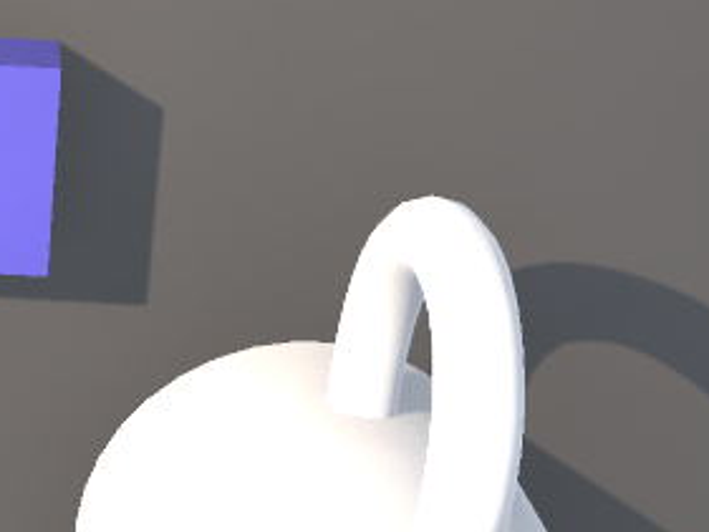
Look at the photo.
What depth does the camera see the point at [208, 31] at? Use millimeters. 253 mm
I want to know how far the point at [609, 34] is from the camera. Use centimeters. 26.3 cm
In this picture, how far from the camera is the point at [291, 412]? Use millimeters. 248 mm
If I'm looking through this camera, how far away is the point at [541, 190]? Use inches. 10.6 in
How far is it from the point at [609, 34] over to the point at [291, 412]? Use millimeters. 70 mm
